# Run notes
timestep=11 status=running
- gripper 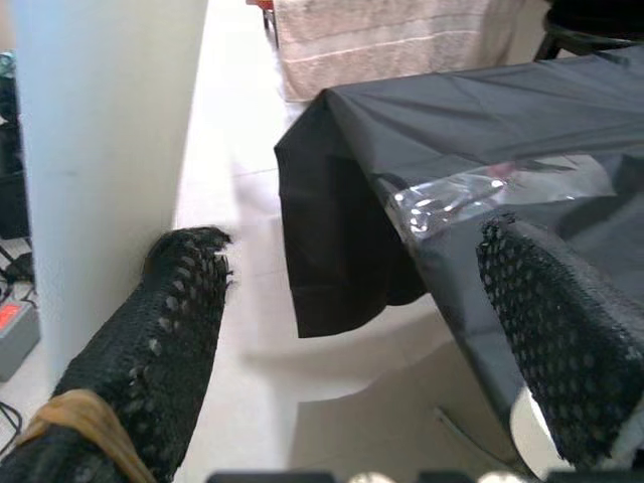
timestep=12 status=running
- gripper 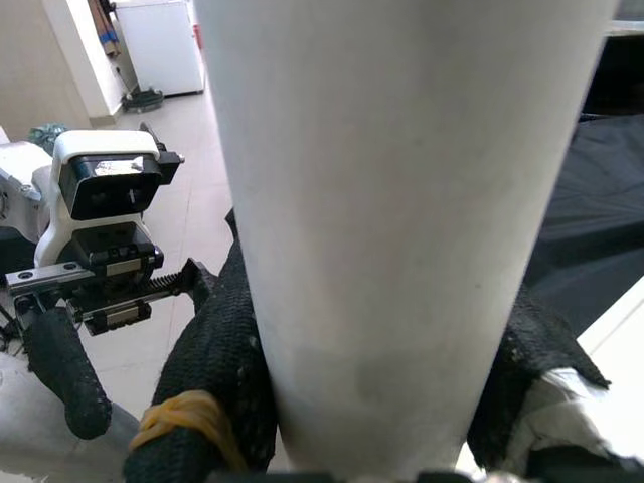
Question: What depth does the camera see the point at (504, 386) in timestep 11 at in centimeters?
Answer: The depth is 20.1 cm.

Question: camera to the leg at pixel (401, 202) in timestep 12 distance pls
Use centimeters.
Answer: Estimated at 4.9 cm.

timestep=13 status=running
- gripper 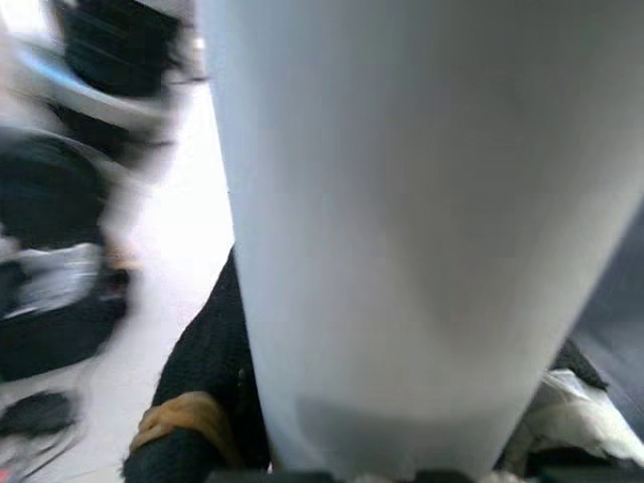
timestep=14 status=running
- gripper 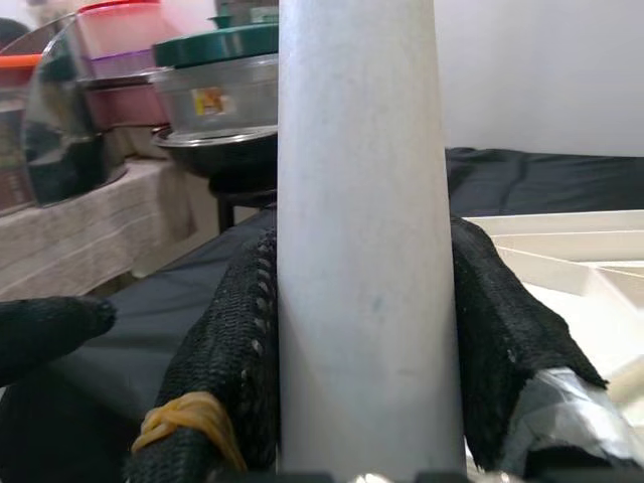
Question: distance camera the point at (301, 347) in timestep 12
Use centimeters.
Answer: It's roughly 5.6 cm from the lens.

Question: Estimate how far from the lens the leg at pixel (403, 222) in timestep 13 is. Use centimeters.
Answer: It's about 5.1 cm away.

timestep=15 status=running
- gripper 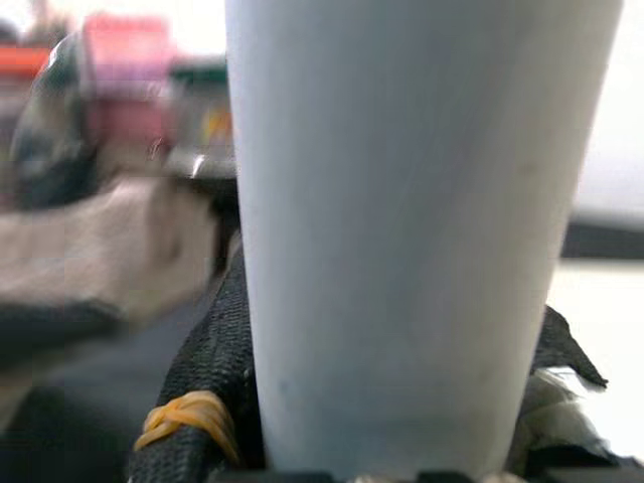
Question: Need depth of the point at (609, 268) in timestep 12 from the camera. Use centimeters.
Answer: I'd estimate 28.8 cm.

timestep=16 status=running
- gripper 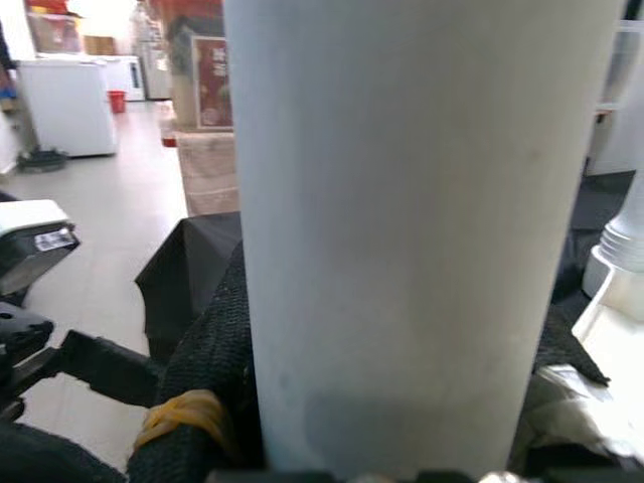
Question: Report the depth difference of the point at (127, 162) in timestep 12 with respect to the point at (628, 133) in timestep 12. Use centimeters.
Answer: Looks like -26.5 cm.

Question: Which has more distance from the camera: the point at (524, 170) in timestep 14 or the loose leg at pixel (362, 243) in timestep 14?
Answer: I'd go with the point at (524, 170) in timestep 14.

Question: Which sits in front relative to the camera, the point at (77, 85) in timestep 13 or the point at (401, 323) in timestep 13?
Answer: The closer one is the point at (401, 323) in timestep 13.

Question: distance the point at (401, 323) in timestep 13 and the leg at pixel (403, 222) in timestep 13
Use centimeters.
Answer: It comes to 1.6 cm.

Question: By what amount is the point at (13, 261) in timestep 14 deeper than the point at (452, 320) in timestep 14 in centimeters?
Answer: 71.5 cm behind.

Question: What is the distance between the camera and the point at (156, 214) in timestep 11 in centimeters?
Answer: It's roughly 8.6 cm from the lens.

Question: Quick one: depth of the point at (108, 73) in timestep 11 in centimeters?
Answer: The camera is 6.8 cm from the point at (108, 73) in timestep 11.

